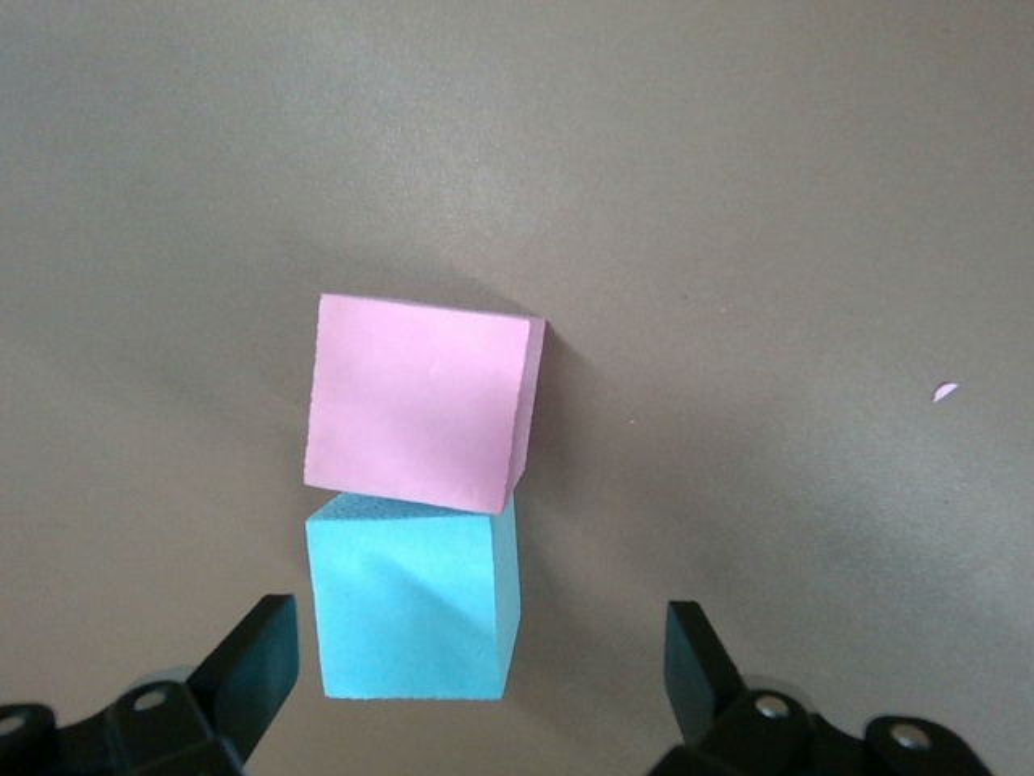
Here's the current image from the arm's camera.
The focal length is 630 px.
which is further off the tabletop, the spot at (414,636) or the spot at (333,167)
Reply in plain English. It's the spot at (414,636).
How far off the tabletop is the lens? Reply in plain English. It's 24.0 centimeters up.
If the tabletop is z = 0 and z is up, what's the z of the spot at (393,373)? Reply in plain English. Its height is 5.8 centimeters.
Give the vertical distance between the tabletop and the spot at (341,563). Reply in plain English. Its height is 5.8 centimeters.
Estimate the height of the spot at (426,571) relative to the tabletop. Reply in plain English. It's 5.8 centimeters up.
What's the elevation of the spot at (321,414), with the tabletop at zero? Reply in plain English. It's 5.8 centimeters up.
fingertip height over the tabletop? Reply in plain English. The drop is 8.7 centimeters.
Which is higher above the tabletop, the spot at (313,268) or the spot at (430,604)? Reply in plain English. It's the spot at (430,604).
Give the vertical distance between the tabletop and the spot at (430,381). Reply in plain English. Its height is 5.9 centimeters.
